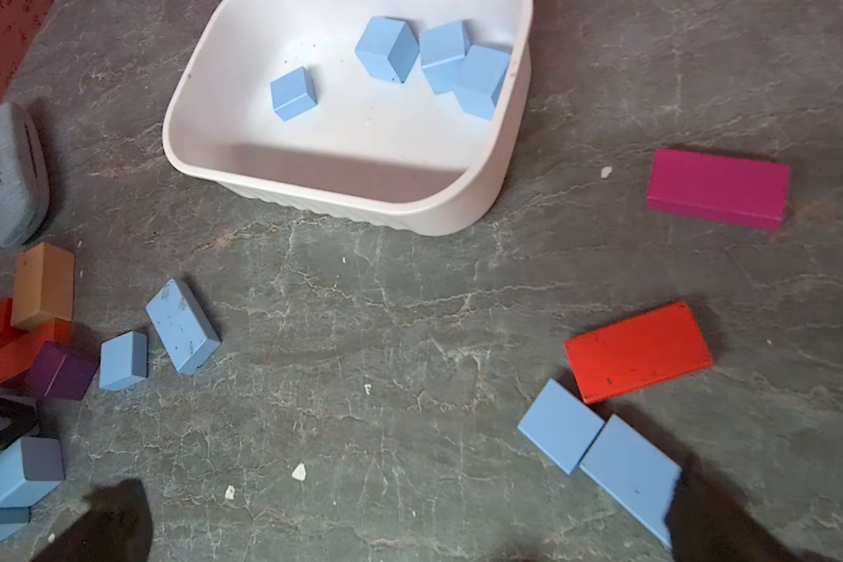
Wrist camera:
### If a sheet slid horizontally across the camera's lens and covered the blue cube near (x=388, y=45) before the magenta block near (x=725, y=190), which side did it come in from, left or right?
left

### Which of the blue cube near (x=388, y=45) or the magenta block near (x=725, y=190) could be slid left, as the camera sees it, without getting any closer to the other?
the blue cube

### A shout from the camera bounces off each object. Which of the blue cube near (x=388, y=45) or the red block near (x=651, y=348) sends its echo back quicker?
the red block

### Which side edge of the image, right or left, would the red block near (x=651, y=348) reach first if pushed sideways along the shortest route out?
right

